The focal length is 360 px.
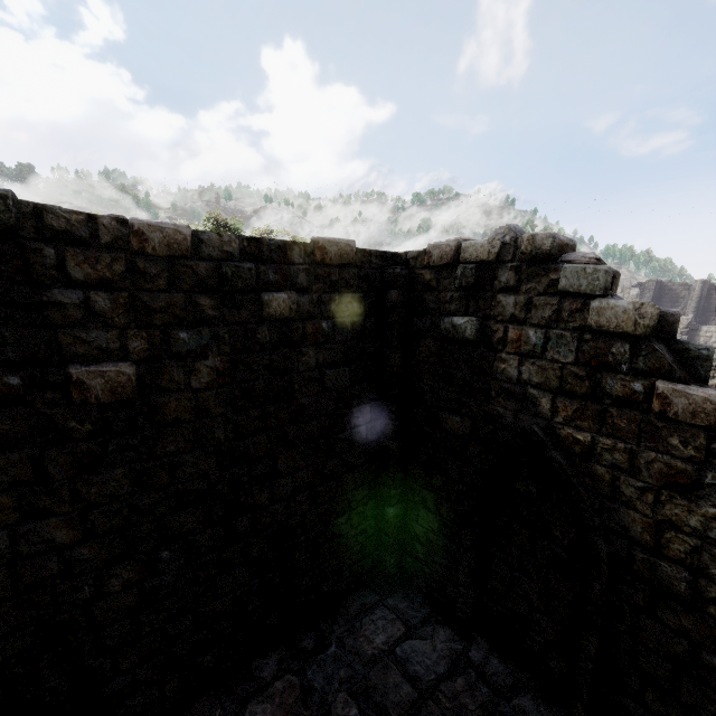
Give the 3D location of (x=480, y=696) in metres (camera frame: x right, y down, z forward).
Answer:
(1.90, 5.26, 5.57)

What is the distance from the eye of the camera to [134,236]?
3844 mm

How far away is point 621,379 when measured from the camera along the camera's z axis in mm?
4359

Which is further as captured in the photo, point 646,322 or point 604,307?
point 604,307

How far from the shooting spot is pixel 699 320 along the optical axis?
4078 cm

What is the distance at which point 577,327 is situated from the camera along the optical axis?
4.66m

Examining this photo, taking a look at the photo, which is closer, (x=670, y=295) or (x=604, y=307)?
(x=604, y=307)

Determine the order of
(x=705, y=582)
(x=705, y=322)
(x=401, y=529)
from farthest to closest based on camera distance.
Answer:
(x=705, y=322) → (x=401, y=529) → (x=705, y=582)

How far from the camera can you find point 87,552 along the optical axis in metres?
4.17

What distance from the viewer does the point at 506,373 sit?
543 cm

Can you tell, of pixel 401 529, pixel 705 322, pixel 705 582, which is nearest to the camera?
pixel 705 582

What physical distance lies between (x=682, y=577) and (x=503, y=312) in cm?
373

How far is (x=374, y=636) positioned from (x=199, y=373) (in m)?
5.66

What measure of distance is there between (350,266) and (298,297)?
3.88 feet

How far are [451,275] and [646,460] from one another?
3.64m

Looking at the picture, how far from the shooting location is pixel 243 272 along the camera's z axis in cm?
468

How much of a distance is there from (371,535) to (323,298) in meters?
5.02

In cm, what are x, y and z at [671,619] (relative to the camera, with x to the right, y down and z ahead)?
(369, 307, 421)

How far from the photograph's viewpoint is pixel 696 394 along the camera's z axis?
3828 mm

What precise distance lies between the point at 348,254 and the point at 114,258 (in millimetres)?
3258

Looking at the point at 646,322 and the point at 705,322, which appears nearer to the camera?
the point at 646,322

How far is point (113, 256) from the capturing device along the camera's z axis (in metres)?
3.82

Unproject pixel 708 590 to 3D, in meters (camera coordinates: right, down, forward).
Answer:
(3.85, 2.55, 3.93)
